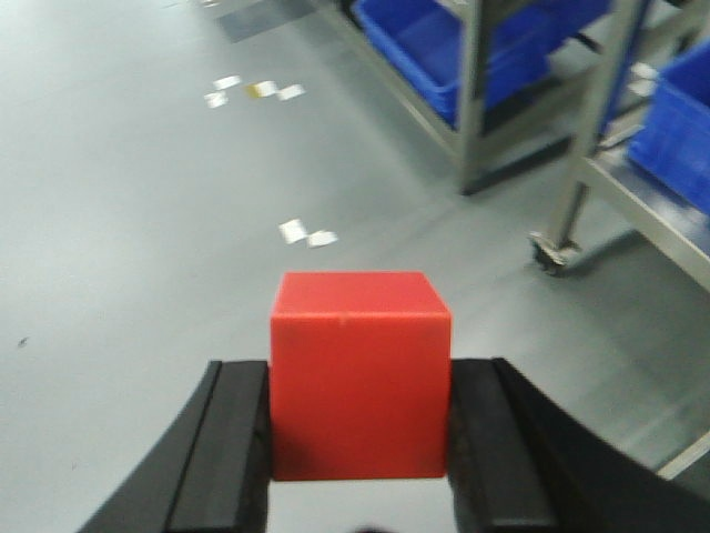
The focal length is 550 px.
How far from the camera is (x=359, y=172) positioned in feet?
4.88

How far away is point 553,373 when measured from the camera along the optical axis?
1.11 m

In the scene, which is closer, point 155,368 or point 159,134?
point 155,368

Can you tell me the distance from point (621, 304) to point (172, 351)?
1017 millimetres

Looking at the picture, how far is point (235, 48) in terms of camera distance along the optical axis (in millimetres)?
2033

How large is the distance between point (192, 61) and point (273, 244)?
115.8cm

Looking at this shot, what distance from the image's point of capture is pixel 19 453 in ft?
4.19

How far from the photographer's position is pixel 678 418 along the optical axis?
1134mm

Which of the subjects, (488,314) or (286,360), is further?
(488,314)

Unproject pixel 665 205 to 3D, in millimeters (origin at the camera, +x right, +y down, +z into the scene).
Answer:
(522, -66, 920)

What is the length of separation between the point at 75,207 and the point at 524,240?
1.23m

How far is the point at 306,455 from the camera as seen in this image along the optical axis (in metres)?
0.11

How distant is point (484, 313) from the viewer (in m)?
1.10

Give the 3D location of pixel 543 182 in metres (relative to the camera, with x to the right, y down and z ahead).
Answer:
(0.473, -0.156, 1.362)

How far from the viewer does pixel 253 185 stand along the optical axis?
4.246 ft

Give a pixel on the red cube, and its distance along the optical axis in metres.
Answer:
(359, 375), 0.107 metres

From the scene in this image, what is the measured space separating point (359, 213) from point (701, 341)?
2.530ft

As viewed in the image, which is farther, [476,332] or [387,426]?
[476,332]
